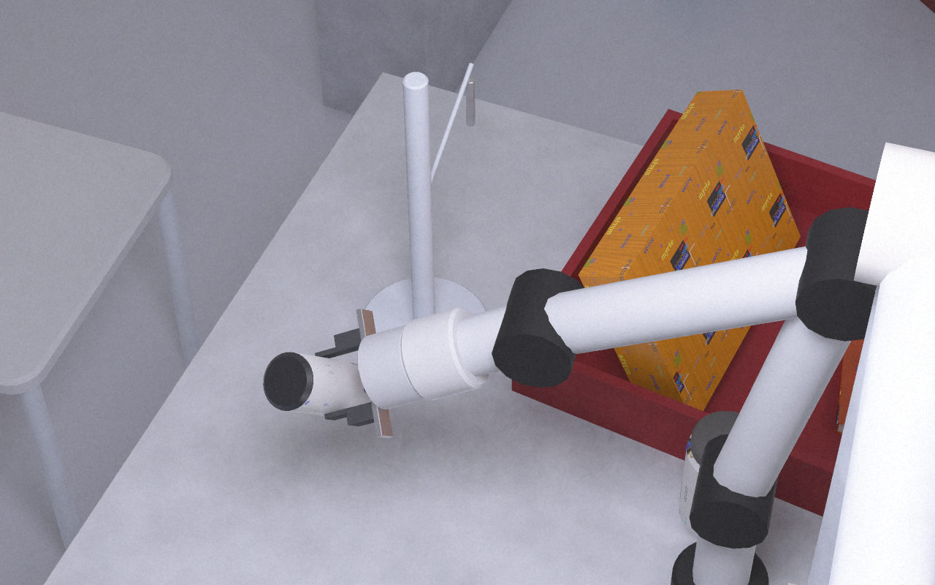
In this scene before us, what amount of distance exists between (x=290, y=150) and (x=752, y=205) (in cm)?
142.1

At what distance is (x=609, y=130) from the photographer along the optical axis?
3.354 meters

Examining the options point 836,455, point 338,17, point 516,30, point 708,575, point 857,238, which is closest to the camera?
point 857,238

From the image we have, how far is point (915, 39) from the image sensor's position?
3.507m

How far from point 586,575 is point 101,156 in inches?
43.59

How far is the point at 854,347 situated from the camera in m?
2.047

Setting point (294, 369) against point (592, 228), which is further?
point (592, 228)

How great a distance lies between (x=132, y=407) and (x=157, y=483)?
101.6 cm

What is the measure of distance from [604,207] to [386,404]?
0.485 m

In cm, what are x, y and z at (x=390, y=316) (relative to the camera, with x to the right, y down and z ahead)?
(-8.4, 2.7, 208.8)

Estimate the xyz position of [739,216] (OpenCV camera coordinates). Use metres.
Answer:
(0.289, -0.081, 2.034)

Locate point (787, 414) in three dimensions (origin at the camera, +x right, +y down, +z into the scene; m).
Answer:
(0.267, 0.102, 1.594)

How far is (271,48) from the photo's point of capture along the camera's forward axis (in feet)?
11.488

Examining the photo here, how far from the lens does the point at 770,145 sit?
2.172 metres

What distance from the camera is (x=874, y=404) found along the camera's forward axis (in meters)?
1.241

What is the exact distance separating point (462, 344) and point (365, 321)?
0.116m

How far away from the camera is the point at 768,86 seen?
3.425 metres

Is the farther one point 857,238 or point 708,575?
point 708,575

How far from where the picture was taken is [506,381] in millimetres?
2045

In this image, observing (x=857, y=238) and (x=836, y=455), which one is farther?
(x=836, y=455)

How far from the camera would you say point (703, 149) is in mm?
1975

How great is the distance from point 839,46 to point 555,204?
1445 mm

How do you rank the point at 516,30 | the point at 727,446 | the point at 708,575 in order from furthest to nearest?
1. the point at 516,30
2. the point at 708,575
3. the point at 727,446
